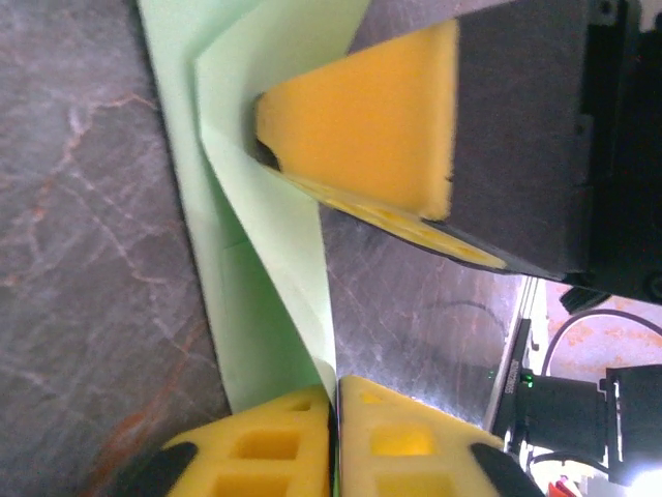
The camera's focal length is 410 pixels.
<question>For alignment with the paper at (265, 287), is a rightward move of the end effector required?</question>
<answer>no</answer>
<question>gripper cam: up or down to line up with the paper at (265, 287)?</question>
<answer>up</answer>
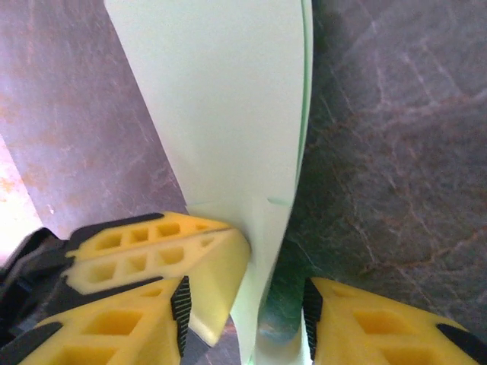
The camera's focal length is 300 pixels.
<question>gripper cam: up or down to line up with the creased pale green paper sheet at (221, 66)?</question>
<answer>up</answer>
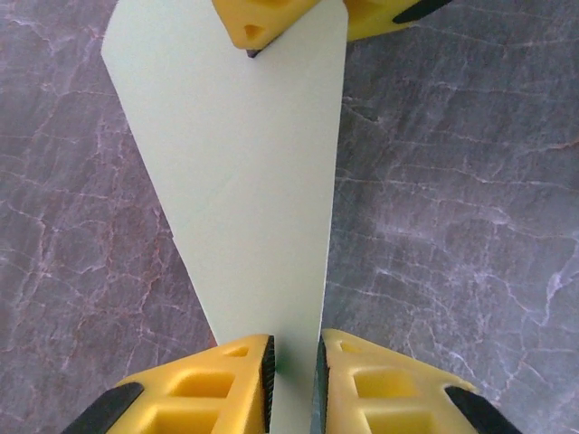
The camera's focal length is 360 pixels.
<question>gripper cam: up or down to line up with the paper at (236, 131)?</question>
<answer>up</answer>
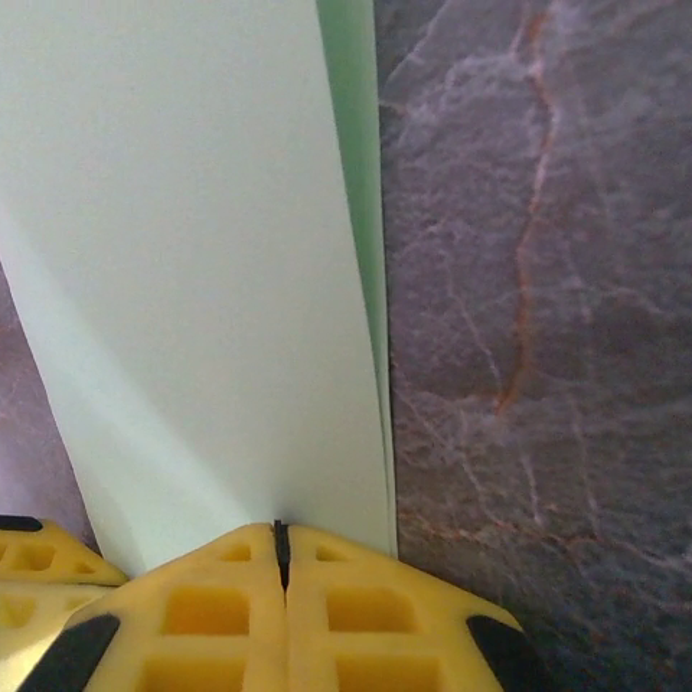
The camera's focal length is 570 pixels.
<question>gripper cam: up or down to line up with the creased pale green paper sheet at (150, 144)?</question>
<answer>up</answer>
